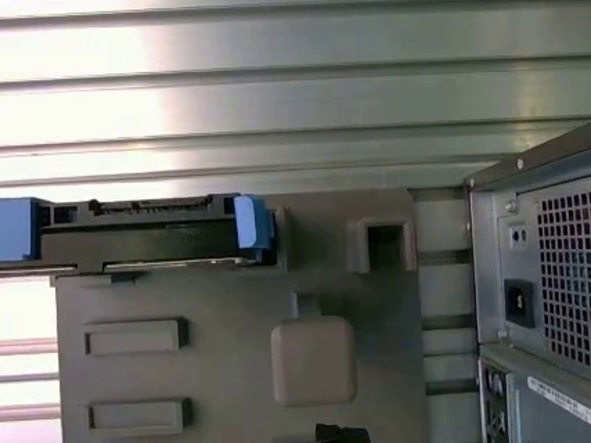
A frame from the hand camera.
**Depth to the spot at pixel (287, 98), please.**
Close to 341 mm.

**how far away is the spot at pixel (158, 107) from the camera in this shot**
It's about 341 mm away.

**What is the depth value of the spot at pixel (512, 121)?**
The spot at pixel (512, 121) sits about 340 mm away.

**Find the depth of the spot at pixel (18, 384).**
It's about 332 mm away.

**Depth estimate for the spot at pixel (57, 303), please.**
It's about 329 mm away.

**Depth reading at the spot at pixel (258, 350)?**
The depth is 326 mm.

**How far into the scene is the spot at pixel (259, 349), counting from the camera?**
Depth: 326 mm.

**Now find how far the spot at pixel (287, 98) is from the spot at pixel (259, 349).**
Approximately 154 mm.

